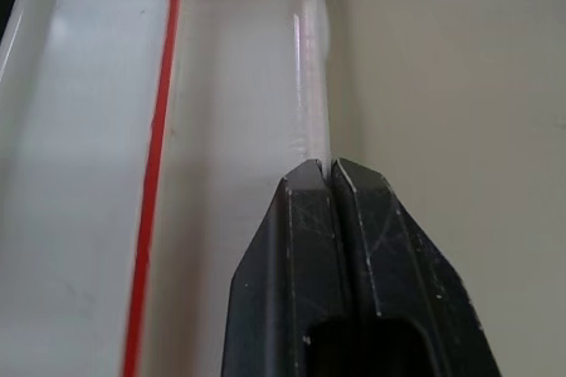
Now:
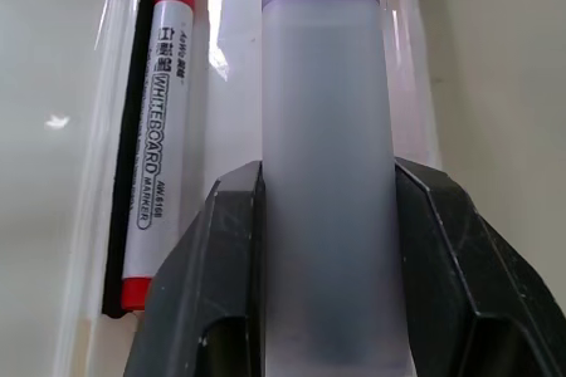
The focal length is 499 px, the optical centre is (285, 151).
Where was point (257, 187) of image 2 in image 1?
on the gripper
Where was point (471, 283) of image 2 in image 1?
on the gripper
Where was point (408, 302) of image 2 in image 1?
on the gripper
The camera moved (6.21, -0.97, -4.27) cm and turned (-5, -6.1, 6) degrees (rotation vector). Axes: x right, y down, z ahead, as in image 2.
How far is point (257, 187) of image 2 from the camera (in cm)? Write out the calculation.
Match in image 1: it moves with the camera, so can't triangulate
Depth by eye ≈ 8.6 cm
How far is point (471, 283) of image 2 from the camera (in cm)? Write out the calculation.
Match in image 1: it moves with the camera, so can't triangulate
Depth by eye ≈ 6.3 cm
